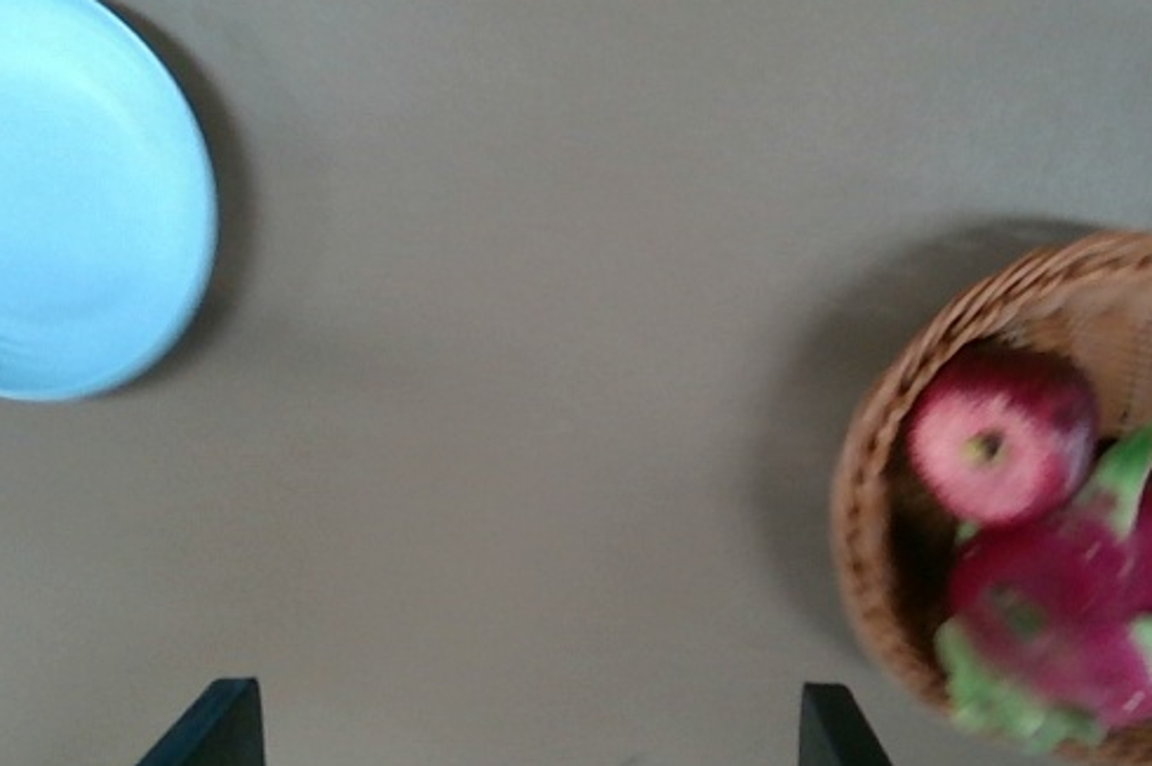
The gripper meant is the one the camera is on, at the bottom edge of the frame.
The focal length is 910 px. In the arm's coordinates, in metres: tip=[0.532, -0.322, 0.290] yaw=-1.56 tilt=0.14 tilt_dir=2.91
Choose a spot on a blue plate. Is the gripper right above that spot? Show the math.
Blue plate: pixel (24, 186)
Where the gripper would land: (586, 385)
Gap right in the image ≈ -0.269 m
Gap up in the image ≈ 0.103 m
Image right, in the arm's axes = (cos(yaw), sin(yaw)) = (cos(-1.56), sin(-1.56)) = (0.011, -1.000)
Image up, in the arm's axes = (-sin(yaw), cos(yaw)) = (1.000, 0.011)
Move = gap right × image right + gap up × image up = -0.269 × (0.011, -1.000) + 0.103 × (1.000, 0.011) = (0.100, 0.270) m
Goal = tip + move = (0.532, -0.322) + (0.100, 0.270) = (0.632, -0.052) m
Distance to move = √(0.100² + 0.270²) = 0.288 m
Lined up (within 0.02 m)? 0.288 ≥ 0.02, so no
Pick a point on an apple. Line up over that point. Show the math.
Apple: pixel (1000, 440)
Where the gripper would land: (586, 385)
Gap right in the image ≈ 0.167 m
Gap up in the image ≈ -0.006 m
Image right, in the arm's axes = (cos(yaw), sin(yaw)) = (cos(-1.56), sin(-1.56)) = (0.011, -1.000)
Image up, in the arm's axes = (-sin(yaw), cos(yaw)) = (1.000, 0.011)
Move = gap right × image right + gap up × image up = 0.167 × (0.011, -1.000) + (-0.006) × (1.000, 0.011) = (-0.004, -0.167) m
Goal = tip + move = (0.532, -0.322) + (-0.004, -0.167) = (0.528, -0.489) m
Distance to move = √((-0.004)² + (-0.167)²) = 0.167 m
Lined up already (within 0.02 m)? 0.167 ≥ 0.02, so no
